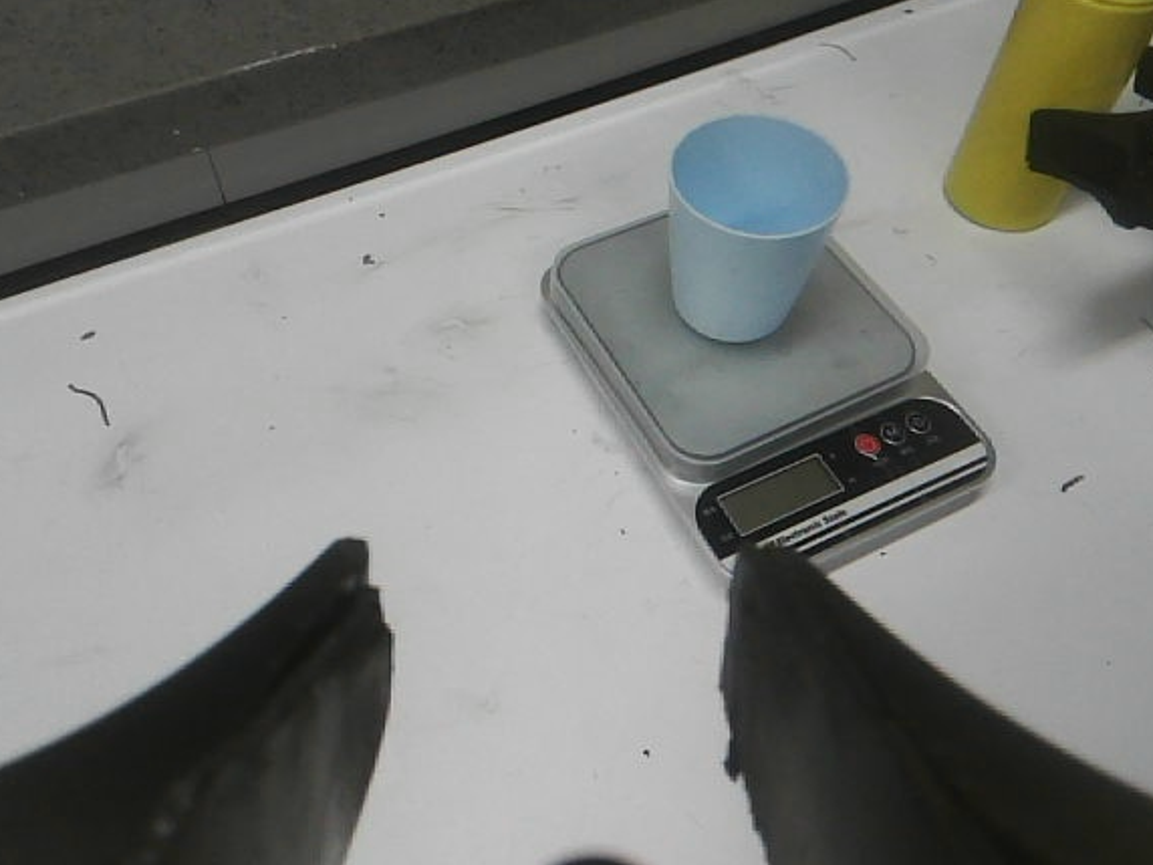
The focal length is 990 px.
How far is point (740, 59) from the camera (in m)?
0.659
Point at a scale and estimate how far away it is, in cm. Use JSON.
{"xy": [811, 438], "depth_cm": 45.0}
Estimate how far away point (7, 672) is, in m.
0.403
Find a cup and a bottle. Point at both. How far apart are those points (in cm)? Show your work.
Cup: at (756, 182), depth ≈ 44.2 cm
Bottle: at (1093, 5), depth ≈ 43.8 cm
Difference across the image ≈ 16.5 cm
Depth difference = 44.2 − 43.8 = 0.4 cm
Distance = √(difference across the image² + depth difference²) = √(16.5² + 0.4²) = 16.5 cm
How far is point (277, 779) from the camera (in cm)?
8.2
